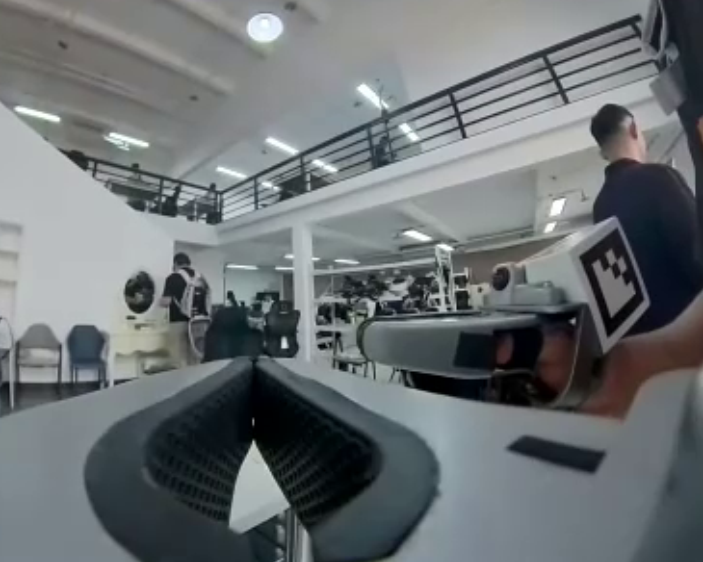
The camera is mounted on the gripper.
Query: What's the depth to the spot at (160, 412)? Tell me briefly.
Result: Somewhere near 0.06 metres.
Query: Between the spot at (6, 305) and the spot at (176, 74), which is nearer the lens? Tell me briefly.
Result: Looks like the spot at (6, 305).
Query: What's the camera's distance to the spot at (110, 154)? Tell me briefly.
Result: The depth is 4.20 metres.
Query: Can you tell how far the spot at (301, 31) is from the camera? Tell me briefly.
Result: Close to 3.35 metres.
